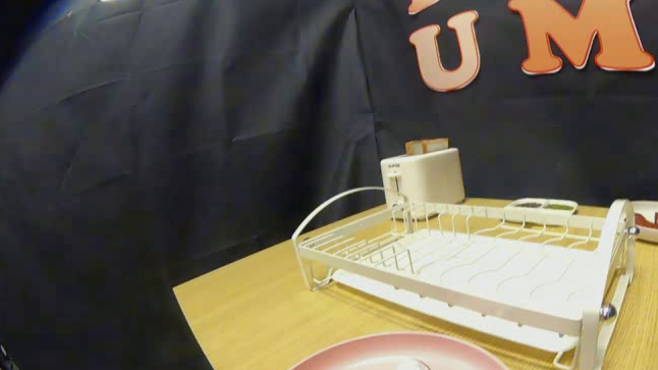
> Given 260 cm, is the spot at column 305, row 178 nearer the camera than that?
yes
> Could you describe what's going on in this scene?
A white dish rack stands empty on a light wooden table, with a white toaster behind it and part of a pink plate in front. A few other dishes sit toward the right, and a dark cloth with large orange letters hangs in the background.
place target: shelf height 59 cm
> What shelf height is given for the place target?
59 cm
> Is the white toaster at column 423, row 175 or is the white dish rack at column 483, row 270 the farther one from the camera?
the white toaster
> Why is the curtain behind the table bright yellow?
The curtain behind the table is actually black or very dark, not yellow.
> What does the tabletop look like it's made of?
It seems to be made of light-coloured wood or a wood-look laminate.
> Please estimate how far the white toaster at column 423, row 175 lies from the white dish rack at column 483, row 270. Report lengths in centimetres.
32.3 cm
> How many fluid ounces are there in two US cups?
Two US cups make 16 US fluid ounces.
